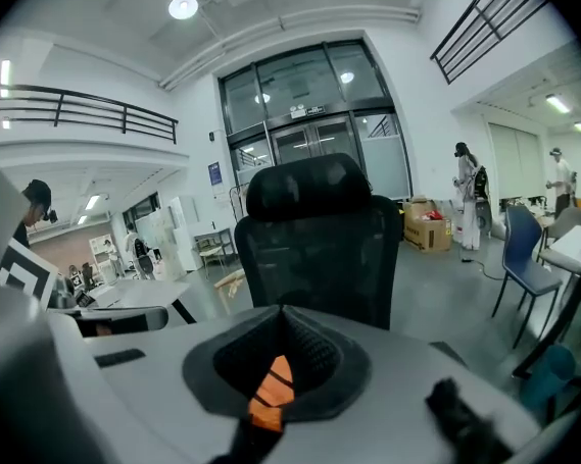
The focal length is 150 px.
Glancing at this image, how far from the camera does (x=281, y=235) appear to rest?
46.4cm

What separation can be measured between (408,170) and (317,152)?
179.3 centimetres

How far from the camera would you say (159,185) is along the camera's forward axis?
3303 mm

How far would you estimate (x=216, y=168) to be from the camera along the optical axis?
2.89 metres

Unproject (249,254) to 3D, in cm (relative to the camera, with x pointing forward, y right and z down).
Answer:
(49.0, -13.3, 7.4)

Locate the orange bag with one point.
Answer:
[270,393]

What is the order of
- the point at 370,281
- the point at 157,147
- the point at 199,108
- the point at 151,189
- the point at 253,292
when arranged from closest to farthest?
1. the point at 370,281
2. the point at 253,292
3. the point at 157,147
4. the point at 199,108
5. the point at 151,189

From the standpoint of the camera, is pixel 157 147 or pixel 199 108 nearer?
pixel 157 147

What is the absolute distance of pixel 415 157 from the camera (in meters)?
2.10

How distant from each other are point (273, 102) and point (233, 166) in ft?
5.42

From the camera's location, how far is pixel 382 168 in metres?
2.55

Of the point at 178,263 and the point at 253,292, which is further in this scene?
the point at 178,263

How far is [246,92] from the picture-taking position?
8.864ft

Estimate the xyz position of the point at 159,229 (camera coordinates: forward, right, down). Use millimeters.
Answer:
(2990, -3119, -47)

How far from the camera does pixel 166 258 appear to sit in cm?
313.5

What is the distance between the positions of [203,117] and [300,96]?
84.61 inches

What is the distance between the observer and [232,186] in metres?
3.01

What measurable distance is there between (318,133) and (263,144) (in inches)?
44.01
